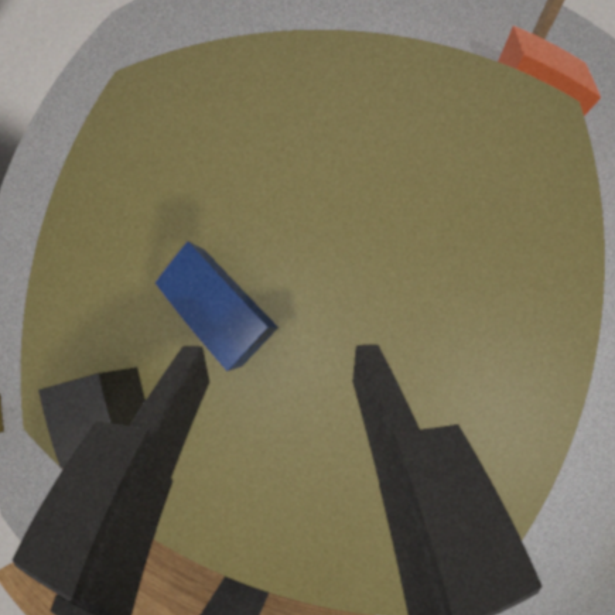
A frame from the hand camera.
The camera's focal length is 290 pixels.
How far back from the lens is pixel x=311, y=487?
22.3 centimeters from the camera.
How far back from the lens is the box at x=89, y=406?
20.7 centimeters from the camera.
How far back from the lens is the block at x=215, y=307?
21.7 centimeters from the camera.
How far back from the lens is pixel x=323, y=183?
24.2 centimeters from the camera.
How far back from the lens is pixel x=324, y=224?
23.9 centimeters from the camera.
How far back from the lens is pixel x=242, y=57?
27.7 centimeters from the camera.
